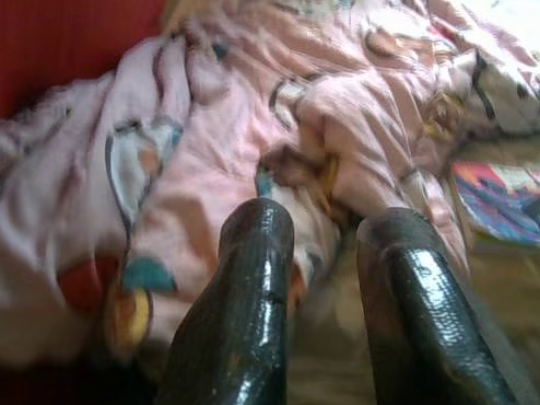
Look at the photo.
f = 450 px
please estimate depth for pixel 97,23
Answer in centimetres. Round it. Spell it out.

fifty-seven centimetres

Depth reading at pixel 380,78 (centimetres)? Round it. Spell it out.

fifty-five centimetres

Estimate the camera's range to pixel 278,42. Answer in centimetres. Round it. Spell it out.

eighty-two centimetres

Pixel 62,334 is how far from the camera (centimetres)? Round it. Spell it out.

forty centimetres

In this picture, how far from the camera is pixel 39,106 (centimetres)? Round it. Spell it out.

forty-nine centimetres

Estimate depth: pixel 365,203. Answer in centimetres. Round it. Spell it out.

forty-two centimetres

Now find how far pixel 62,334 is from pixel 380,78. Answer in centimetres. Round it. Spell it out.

forty-four centimetres

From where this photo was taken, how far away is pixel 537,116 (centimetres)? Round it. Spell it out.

fifty-nine centimetres

